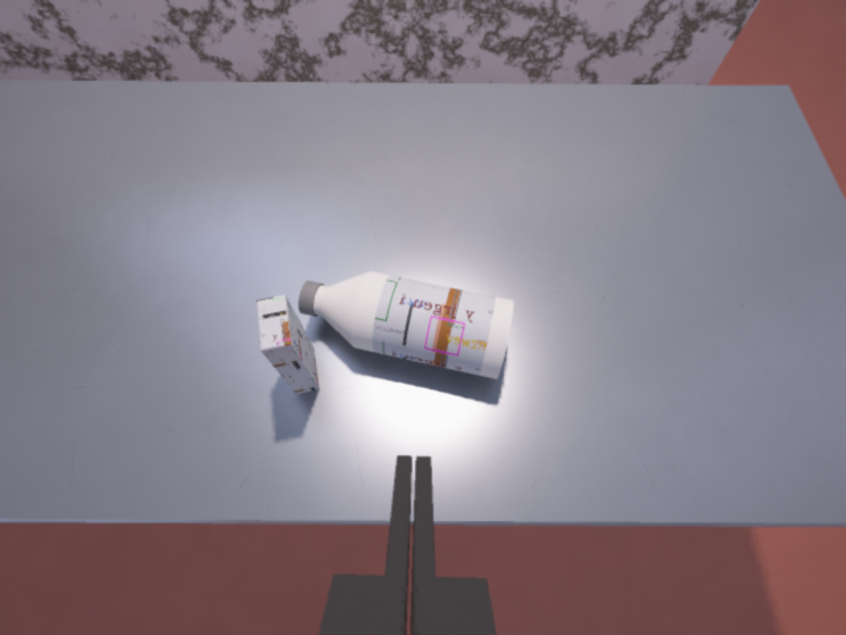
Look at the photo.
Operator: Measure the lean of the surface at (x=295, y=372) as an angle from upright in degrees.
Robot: 0°
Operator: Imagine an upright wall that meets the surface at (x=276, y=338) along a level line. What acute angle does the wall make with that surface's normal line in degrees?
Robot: 0°
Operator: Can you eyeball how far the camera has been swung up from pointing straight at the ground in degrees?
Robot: 26°
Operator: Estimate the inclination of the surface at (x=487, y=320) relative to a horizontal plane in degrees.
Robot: 5°
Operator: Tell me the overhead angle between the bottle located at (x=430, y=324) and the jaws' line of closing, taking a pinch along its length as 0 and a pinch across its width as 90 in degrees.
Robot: 12°
